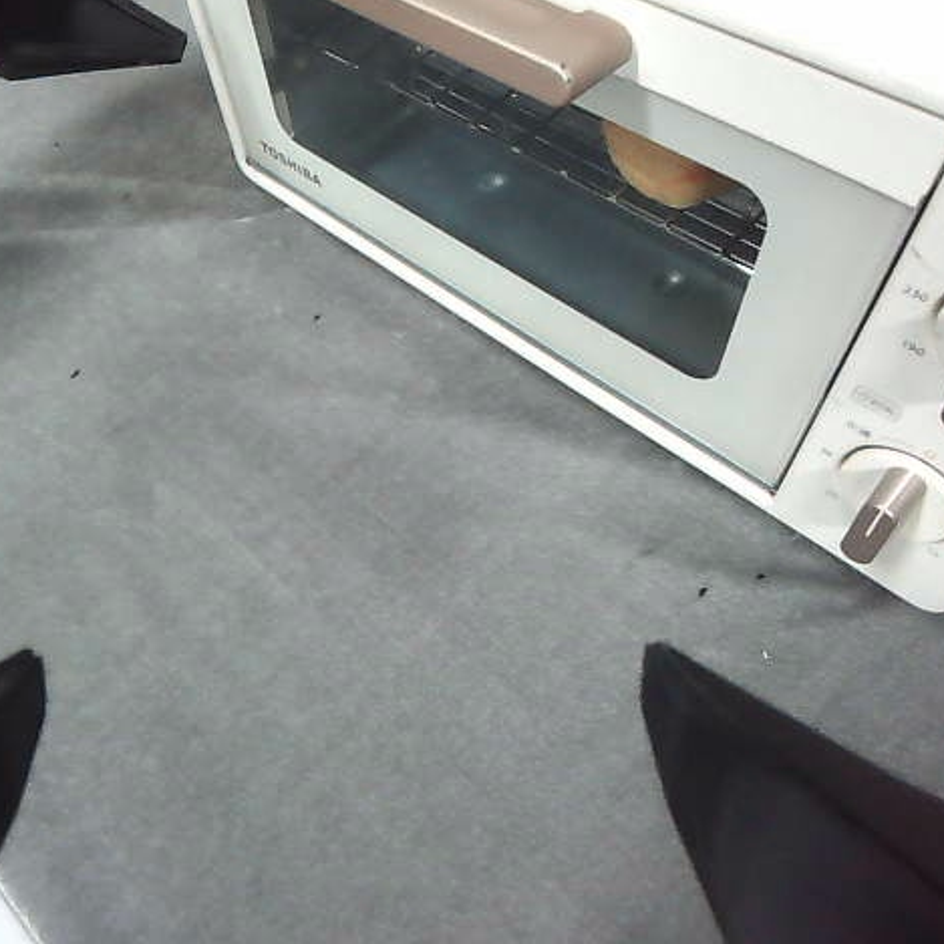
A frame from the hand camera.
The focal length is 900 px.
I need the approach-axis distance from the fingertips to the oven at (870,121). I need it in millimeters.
~115 mm
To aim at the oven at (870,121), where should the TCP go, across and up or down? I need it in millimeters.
118 mm to the right / 69 mm up
